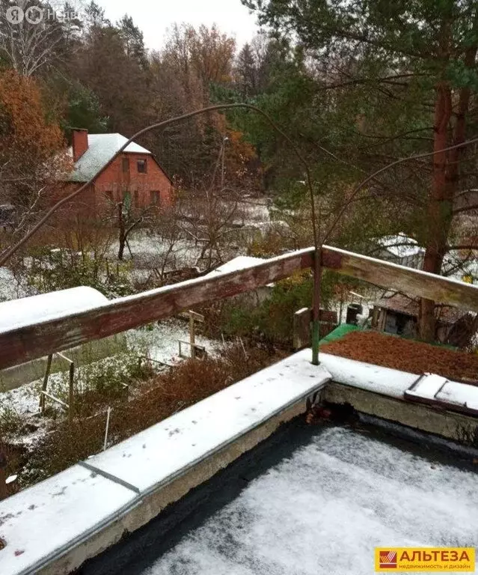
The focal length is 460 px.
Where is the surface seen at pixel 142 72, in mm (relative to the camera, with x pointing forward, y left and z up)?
(36406, 7613, 16968)

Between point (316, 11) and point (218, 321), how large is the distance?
10.4 metres

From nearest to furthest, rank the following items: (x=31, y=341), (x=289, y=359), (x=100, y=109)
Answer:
(x=31, y=341)
(x=289, y=359)
(x=100, y=109)

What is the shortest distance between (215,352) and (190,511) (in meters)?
12.8

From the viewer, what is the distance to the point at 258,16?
27.5ft

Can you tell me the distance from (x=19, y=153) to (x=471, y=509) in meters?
22.1

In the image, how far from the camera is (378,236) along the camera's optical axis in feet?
30.7

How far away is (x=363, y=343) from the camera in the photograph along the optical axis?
19.5 ft

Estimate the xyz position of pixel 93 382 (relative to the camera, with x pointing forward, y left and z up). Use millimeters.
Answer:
(12234, 3867, -2509)

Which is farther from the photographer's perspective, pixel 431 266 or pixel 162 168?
pixel 162 168

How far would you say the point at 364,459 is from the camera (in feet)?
7.16

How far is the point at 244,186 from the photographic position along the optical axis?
108ft

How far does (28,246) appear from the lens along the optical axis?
682 inches

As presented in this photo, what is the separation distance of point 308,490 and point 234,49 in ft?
142

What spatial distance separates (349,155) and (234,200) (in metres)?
14.1

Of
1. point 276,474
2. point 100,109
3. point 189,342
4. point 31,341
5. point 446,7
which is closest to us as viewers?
point 31,341

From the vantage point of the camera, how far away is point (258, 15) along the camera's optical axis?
329 inches

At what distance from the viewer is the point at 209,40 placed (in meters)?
39.6

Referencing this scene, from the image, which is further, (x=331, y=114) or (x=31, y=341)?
(x=331, y=114)

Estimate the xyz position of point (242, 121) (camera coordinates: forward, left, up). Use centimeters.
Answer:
(863, -7, 310)

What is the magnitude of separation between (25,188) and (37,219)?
14.1 ft

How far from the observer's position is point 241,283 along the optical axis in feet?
7.35

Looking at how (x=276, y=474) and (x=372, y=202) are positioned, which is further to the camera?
(x=372, y=202)
